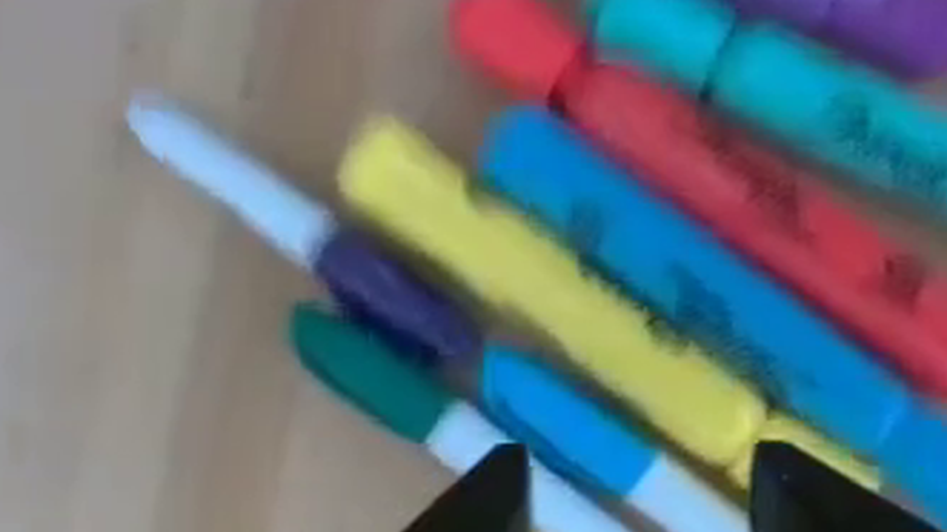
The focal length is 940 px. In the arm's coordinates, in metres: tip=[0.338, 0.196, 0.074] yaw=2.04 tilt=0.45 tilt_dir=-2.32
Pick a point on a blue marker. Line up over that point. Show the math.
Blue marker: pixel (636, 238)
Going straight down, the gripper lands at: (689, 462)
Offset right in the picture ~ -0.009 m
Offset up in the picture ~ 0.042 m
Picture right, in the arm's axes = (cos(yaw), sin(yaw)) = (cos(2.04), sin(2.04)) = (-0.452, 0.892)
Picture up, in the arm's axes = (-sin(yaw), cos(yaw)) = (-0.892, -0.452)
Move = offset right * picture right + offset up * picture up = -0.009 * (-0.452, 0.892) + 0.042 * (-0.892, -0.452) = (-0.033, -0.027) m
Goal = tip + move = (0.338, 0.196) + (-0.033, -0.027) = (0.305, 0.169) m
Distance to move = sqrt((-0.033)**2 + (-0.027)**2) = 0.043 m
Lined up to begin with (within 0.02 m)? 0.043 >= 0.02, so no
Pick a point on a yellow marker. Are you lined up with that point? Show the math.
Yellow marker: pixel (407, 187)
Going straight down, the gripper lands at: (689, 462)
Offset right in the picture ~ -0.054 m
Offset up in the picture ~ 0.053 m
Picture right, in the arm's axes = (cos(yaw), sin(yaw)) = (cos(2.04), sin(2.04)) = (-0.452, 0.892)
Picture up, in the arm's axes = (-sin(yaw), cos(yaw)) = (-0.892, -0.452)
Move = offset right * picture right + offset up * picture up = -0.054 * (-0.452, 0.892) + 0.053 * (-0.892, -0.452) = (-0.023, -0.072) m
Goal = tip + move = (0.338, 0.196) + (-0.023, -0.072) = (0.315, 0.124) m
Distance to move = sqrt((-0.023)**2 + (-0.072)**2) = 0.076 m
Lined up (within 0.02 m)? 0.076 >= 0.02, so no
